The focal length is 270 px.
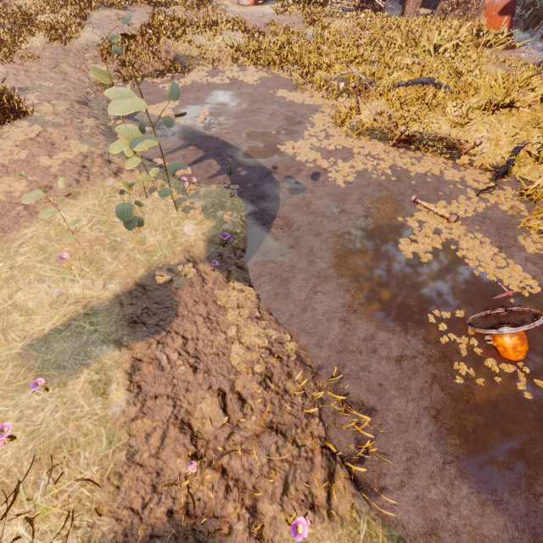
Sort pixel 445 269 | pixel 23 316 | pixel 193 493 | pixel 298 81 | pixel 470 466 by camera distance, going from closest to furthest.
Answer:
1. pixel 193 493
2. pixel 470 466
3. pixel 23 316
4. pixel 445 269
5. pixel 298 81

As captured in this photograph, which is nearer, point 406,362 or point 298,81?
point 406,362

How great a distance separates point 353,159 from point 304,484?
310 inches

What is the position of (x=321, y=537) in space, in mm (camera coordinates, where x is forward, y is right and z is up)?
(3068, 561, -3006)

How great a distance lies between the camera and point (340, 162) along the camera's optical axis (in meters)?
7.96

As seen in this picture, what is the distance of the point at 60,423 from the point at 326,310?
412cm

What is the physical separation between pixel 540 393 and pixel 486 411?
1.05 meters

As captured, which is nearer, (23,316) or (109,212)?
(23,316)

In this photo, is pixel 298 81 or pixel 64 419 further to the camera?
pixel 298 81

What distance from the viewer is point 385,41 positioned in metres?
13.1

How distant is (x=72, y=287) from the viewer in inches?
178

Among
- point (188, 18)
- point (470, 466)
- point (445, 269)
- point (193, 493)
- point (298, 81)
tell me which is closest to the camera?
point (193, 493)

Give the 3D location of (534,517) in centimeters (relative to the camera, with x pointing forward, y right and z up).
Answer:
(340, 329, -308)

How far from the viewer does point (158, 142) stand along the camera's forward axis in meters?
4.64

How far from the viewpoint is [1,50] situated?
10.5m

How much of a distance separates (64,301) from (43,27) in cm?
1354

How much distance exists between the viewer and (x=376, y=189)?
7277 millimetres

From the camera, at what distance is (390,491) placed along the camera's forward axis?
11.4ft

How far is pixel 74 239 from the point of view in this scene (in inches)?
201

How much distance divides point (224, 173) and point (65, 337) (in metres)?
5.26

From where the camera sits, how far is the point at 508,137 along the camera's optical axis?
307 inches

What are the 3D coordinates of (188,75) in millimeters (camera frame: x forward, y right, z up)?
(11188, -3409, 8058)

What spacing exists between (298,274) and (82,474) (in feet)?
13.9
